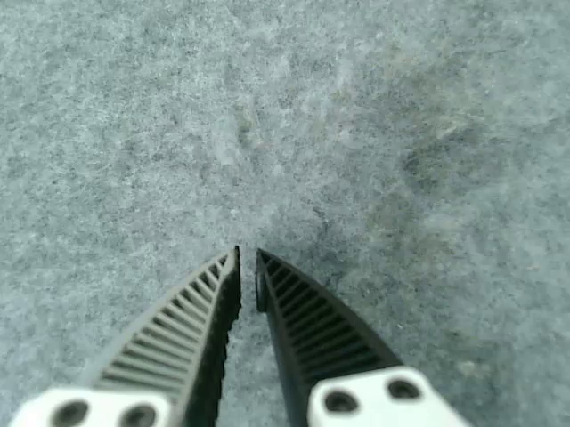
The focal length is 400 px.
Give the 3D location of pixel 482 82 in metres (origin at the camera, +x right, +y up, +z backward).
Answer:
(0.078, 0.053, -0.159)

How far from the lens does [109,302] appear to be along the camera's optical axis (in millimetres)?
140

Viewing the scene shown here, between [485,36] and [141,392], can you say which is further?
[485,36]

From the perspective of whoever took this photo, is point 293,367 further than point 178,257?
No

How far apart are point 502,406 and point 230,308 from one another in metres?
0.10

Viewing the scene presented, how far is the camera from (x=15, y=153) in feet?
0.50

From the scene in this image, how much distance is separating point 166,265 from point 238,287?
33 millimetres

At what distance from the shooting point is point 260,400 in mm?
133

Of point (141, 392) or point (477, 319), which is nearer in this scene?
point (141, 392)

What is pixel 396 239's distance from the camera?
14.5 cm

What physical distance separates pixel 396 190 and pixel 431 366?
6.2 centimetres

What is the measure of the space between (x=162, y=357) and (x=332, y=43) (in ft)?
0.44

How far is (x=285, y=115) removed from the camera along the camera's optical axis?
15.6cm

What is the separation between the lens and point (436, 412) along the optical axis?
2.68 inches

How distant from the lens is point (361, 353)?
0.09 m

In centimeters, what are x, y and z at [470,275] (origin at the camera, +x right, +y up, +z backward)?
(6.6, -2.1, -14.2)

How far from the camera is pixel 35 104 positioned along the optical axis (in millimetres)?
157

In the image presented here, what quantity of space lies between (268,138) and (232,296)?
0.07 metres

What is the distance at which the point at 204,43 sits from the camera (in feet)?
0.53

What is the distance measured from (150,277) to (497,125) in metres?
0.14

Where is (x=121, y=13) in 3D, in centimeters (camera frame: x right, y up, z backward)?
(-6.6, 8.3, -16.5)
